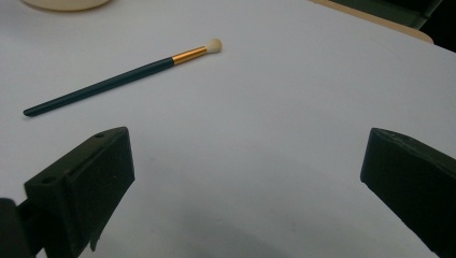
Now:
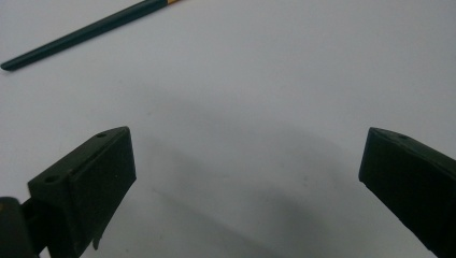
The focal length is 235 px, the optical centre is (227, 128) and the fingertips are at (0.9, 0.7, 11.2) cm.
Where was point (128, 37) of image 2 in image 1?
[137, 92]
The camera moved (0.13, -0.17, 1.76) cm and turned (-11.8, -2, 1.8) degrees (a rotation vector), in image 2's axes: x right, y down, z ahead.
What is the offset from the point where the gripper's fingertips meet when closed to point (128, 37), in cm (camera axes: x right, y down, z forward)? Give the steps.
Match in image 1: (137, 92)
Lens distortion: small
With the camera's turn undone = (137, 92) rotated by (11.8, 2, -1.8) degrees = (140, 44)
Parallax in x = 140 - 128 = 12 px
Pixels from centre = 140 - 227 = -87 px
Depth = (focal length * move right - pixels from centre * move ahead) / parallax = (235 * 0.13 - (-87) * 1.76) / 12 = (30.55 - (-153.12)) / 12 = 183.67 / 12 = 15.3 cm
Right of the camera = (x - centre x) * depth / focal length = (128 - 227) * 15.3 / 235 = -6.4 cm
Down from the camera = (y - centre y) * depth / focal length = (37 - 128) * 15.3 / 235 = -5.9 cm
Offset = (right, down, depth) - fingertips = (-6.4, -5.9, 15.3) - (0.9, 0.7, 11.2) = (-7.3, -6.6, 4.1) cm
Between the fingers? no
